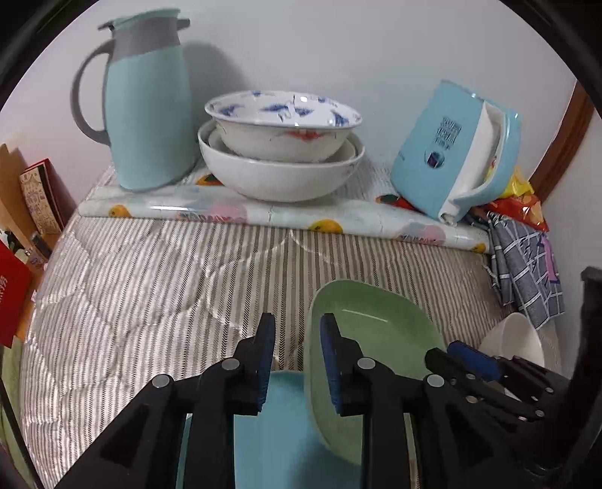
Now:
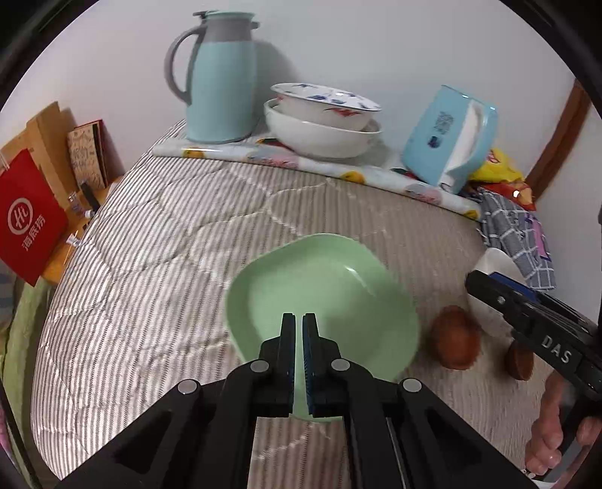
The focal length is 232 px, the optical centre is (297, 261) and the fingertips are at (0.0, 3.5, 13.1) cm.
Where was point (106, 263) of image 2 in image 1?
[50, 373]
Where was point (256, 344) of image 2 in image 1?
out of view
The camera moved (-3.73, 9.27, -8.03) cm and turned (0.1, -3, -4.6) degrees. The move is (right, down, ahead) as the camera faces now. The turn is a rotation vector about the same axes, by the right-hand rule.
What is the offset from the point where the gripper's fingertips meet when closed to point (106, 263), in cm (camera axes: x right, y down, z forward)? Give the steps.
In image 1: (50, 373)
Lens distortion: too large to triangulate
Depth by eye ≈ 20.1 cm
Right of the camera ≈ -22.2 cm
Down from the camera ≈ 0.3 cm
Offset = (right, down, depth) - fingertips = (-22.2, 0.3, 20.1) - (0.0, 3.5, 13.1) = (-22.2, -3.2, 7.0) cm
Between the fingers? no
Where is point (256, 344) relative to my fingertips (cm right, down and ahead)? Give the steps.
In image 1: out of view, so can't triangulate
Depth by eye ≈ 17.0 cm
Right of the camera ≈ -3.2 cm
Down from the camera ≈ 6.5 cm
Offset = (right, down, depth) - fingertips = (-3.2, 6.5, 17.0) - (0.0, 3.5, 13.1) = (-3.2, 3.0, 3.9) cm
Between the fingers? no
